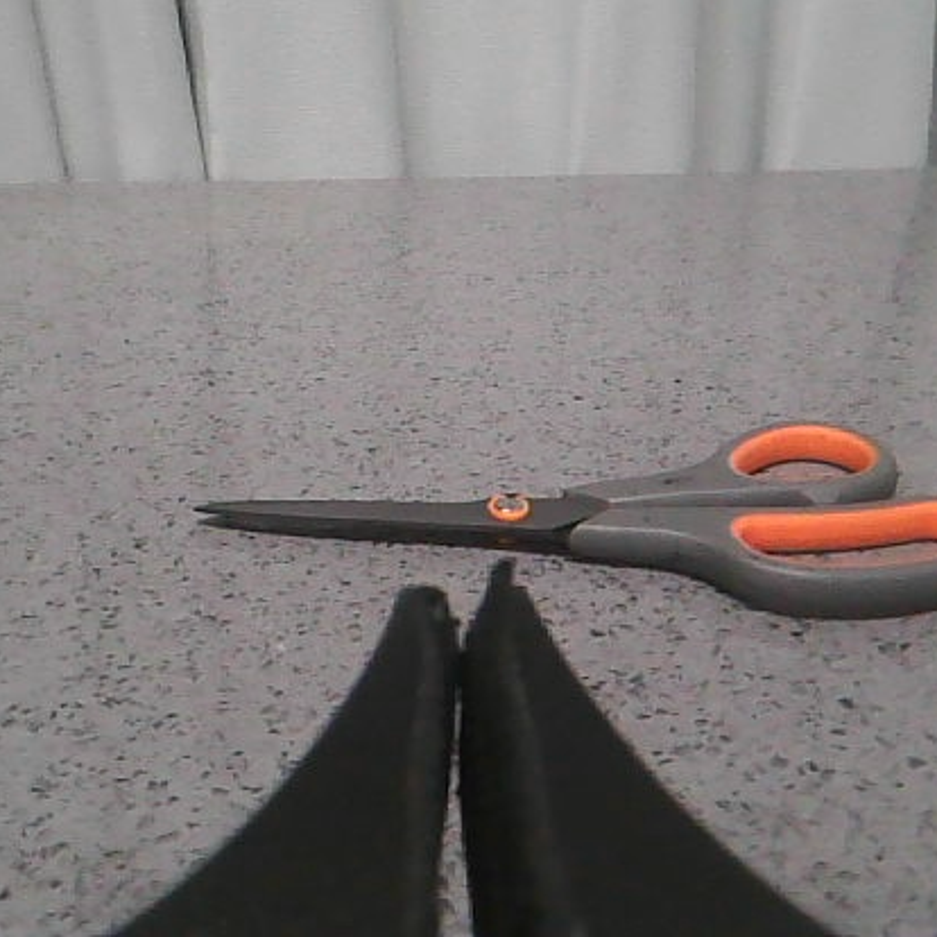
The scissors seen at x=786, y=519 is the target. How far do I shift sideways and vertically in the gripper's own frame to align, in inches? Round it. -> Right by 3 inches, down by 3 inches.
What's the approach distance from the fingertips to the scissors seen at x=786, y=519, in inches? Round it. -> 6 inches.
